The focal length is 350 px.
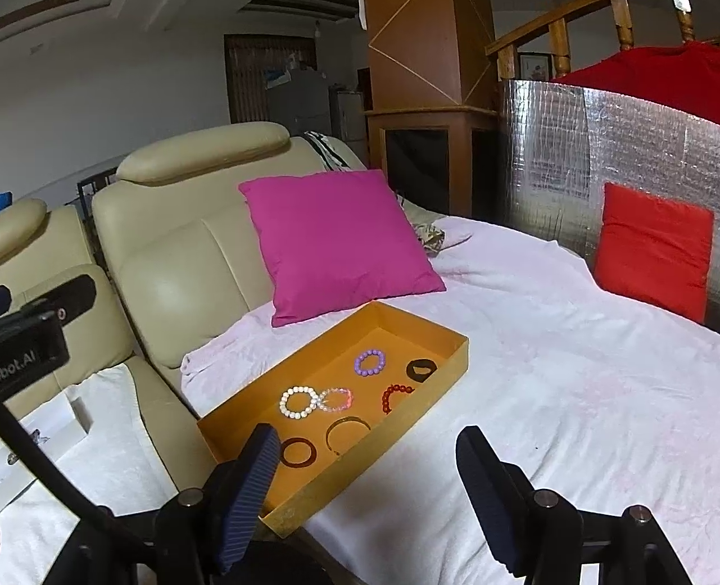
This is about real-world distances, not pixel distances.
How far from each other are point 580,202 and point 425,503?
3.675ft

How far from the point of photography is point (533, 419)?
0.407m

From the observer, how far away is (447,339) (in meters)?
0.503

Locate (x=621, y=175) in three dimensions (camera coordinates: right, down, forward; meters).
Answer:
(0.848, -0.420, 0.850)

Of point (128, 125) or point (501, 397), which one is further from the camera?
point (128, 125)

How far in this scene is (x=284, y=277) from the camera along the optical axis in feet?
2.283

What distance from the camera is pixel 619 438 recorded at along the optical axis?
0.340 m

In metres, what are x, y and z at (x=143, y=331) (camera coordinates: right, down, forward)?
(-0.480, 0.071, 0.654)

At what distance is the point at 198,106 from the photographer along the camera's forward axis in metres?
3.586

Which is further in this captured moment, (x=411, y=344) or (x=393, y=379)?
(x=411, y=344)

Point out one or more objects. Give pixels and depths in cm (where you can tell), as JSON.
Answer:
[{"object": "purple bead bracelet", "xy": [370, 363]}, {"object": "silver foil board", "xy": [634, 134]}, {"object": "white towel", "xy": [100, 448], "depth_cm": 39.0}, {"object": "red cushion", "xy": [654, 249], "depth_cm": 73.4}, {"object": "tray", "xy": [303, 358], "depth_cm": 52.4}]

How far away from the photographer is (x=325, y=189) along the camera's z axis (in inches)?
30.73

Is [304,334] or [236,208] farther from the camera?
[236,208]

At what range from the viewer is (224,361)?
2.048ft

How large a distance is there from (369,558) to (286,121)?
15.924 feet

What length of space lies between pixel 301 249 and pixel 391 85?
81.2cm

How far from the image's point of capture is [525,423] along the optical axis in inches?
15.85

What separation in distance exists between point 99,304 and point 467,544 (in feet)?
2.832
